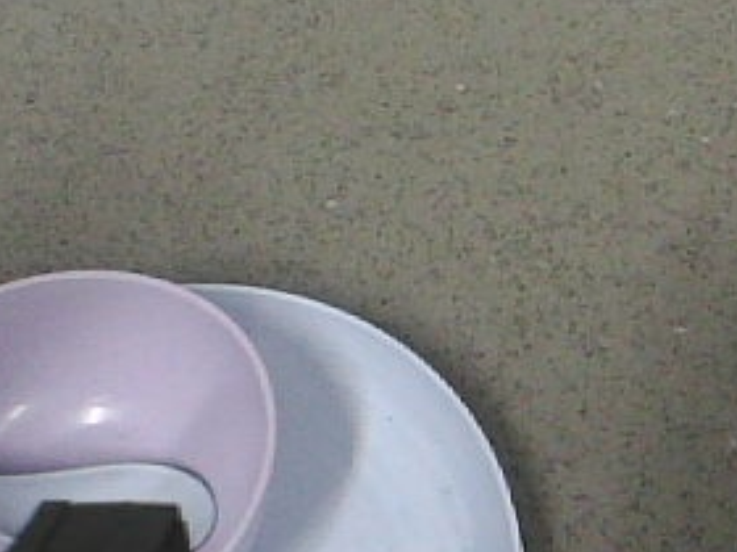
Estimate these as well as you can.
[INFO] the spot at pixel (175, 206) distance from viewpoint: 0.519 metres
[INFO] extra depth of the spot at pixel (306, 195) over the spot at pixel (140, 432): 0.075 metres
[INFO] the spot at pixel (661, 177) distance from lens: 0.508 metres
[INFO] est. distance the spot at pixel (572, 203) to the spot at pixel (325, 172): 0.099 metres
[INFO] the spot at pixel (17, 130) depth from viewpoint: 0.553 metres
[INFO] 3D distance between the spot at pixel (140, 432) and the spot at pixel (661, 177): 0.220 metres
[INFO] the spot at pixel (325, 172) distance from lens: 0.524 metres
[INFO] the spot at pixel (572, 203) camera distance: 0.503 metres
